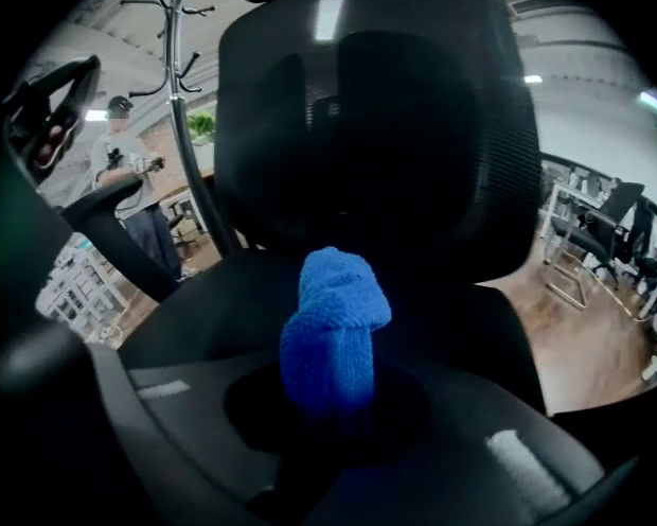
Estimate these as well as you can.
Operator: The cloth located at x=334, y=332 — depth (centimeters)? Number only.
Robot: 6.4
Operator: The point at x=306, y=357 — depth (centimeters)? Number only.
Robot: 6.5
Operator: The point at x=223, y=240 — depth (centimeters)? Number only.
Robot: 50.4
